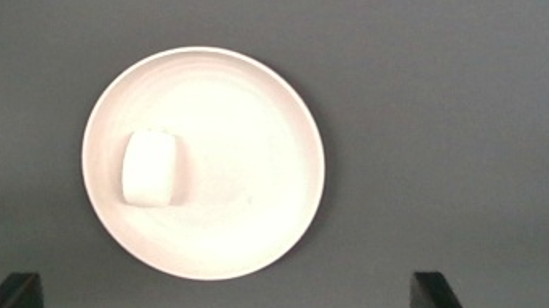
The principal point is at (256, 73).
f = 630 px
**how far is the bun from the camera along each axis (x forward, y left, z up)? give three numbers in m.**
(0.492, 0.080, -0.075)

